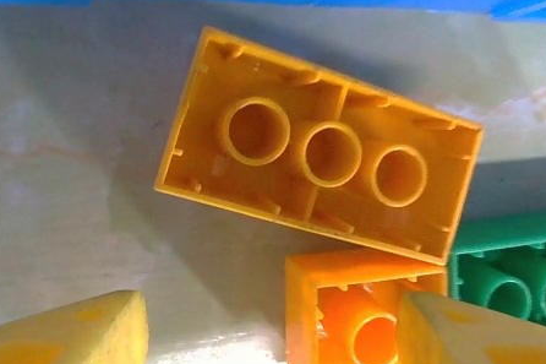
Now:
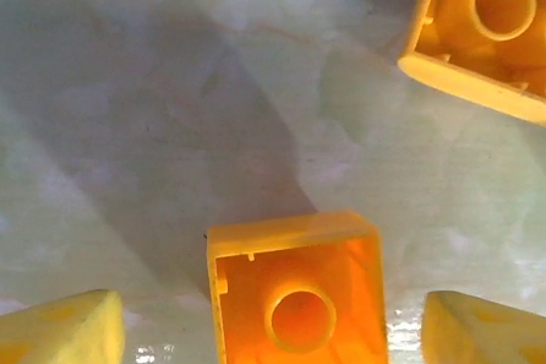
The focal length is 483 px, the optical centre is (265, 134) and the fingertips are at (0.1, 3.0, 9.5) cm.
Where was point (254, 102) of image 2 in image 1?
[39, 223]
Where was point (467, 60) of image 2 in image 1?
[228, 183]
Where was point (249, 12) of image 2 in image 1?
[27, 134]
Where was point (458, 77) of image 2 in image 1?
[213, 204]
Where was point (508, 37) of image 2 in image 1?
[264, 162]
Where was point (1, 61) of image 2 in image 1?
out of view
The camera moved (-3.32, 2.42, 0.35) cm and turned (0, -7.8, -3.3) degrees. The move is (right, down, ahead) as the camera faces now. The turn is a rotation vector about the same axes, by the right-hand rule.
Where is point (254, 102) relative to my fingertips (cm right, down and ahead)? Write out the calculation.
Same point in image 1: (39, 223)
Lens distortion: small
With the camera's turn undone = (39, 223) rotated by (0, 7.8, 3.3) degrees = (110, 208)
Parallax in x = 110 − 254 = -144 px
Pixels from centre = 110 − 265 = -155 px
Depth = (focal length × move right − pixels from centre × move ahead) ÷ parallax = (483 × (-3.32) − (-155) × 0.35) ÷ (-144) = (-1603.56 − (-54.25)) ÷ (-144) = -1549.31 ÷ (-144) = 10.8 cm
Right of the camera = (x − centre x) × depth ÷ focal length = (254 − 265) × 10.8 ÷ 483 = -0.2 cm
Down from the camera = (y − centre y) × depth ÷ focal length = (102 − 134) × 10.8 ÷ 483 = -0.7 cm
From the fingertips = (right, down, depth) − fingertips = (-0.2, -0.7, 10.8) − (0.1, 3.0, 9.5) = (-0.3, -3.7, 1.3) cm
Would closing now pinch that exact spot? no
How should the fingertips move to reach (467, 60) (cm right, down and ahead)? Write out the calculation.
Same point in image 1: (228, 183)
Lens distortion: small
With the camera's turn undone = (228, 183) rotated by (0, 7.8, 3.3) degrees = (291, 183)
Parallax in x = 291 − 467 = -176 px
Pixels from centre = 291 − 265 = 26 px
Depth = (focal length × move right − pixels from centre × move ahead) ÷ parallax = (483 × (-3.32) − 26 × 0.35) ÷ (-176) = (-1603.56 − 9.1) ÷ (-176) = -1612.66 ÷ (-176) = 9.2 cm
Right of the camera = (x − centre x) × depth ÷ focal length = (467 − 265) × 9.2 ÷ 483 = 3.8 cm
Down from the camera = (y − centre y) × depth ÷ focal length = (60 − 134) × 9.2 ÷ 483 = -1.4 cm
From the fingertips = (right, down, depth) − fingertips = (3.8, -1.4, 9.2) − (0.1, 3.0, 9.5) = (3.7, -4.4, -0.3) cm
Would closing now pinch that exact spot? no
